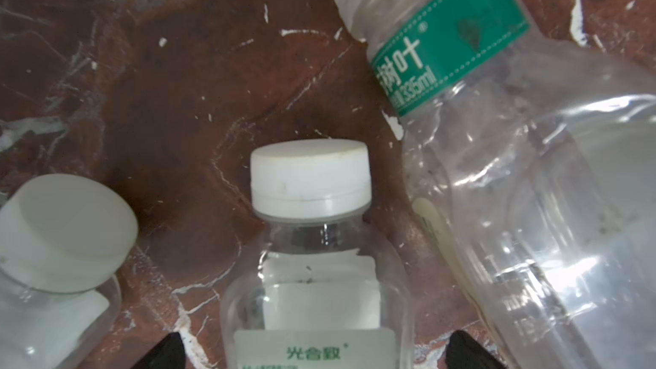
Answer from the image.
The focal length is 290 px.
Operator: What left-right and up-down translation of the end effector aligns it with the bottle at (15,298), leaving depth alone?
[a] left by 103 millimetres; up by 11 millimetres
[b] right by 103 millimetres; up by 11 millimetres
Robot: a
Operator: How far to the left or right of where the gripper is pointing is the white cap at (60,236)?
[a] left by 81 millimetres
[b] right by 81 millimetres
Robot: a
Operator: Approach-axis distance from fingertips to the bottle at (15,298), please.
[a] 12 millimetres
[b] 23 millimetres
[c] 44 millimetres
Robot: a
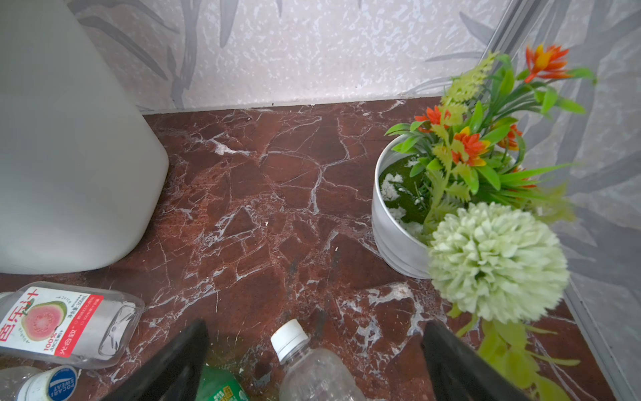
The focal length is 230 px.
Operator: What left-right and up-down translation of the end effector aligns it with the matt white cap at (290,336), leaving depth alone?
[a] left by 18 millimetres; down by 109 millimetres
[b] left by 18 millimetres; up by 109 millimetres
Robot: a
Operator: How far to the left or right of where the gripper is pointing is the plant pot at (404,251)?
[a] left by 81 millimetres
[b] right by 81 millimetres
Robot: b
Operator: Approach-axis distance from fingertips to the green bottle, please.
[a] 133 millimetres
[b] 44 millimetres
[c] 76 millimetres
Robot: b
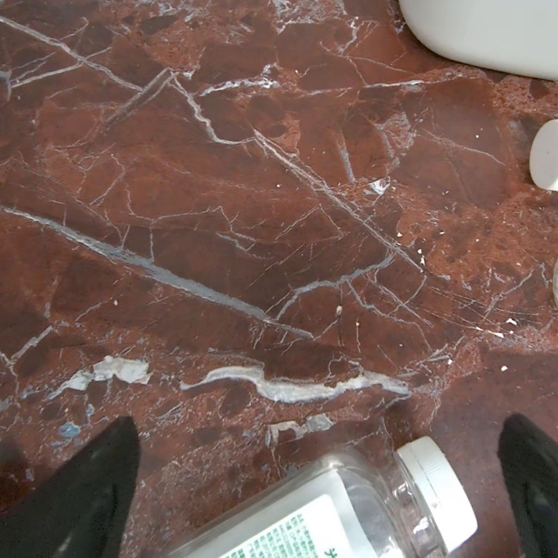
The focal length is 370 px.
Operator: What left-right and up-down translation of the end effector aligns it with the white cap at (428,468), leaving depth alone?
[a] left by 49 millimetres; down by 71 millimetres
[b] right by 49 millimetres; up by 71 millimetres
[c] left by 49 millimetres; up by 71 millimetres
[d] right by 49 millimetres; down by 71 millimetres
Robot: d
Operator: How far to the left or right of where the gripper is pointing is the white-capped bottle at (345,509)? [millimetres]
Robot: right by 12 millimetres
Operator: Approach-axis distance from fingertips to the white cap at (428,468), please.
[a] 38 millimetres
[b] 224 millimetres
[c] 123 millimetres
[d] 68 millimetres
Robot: a
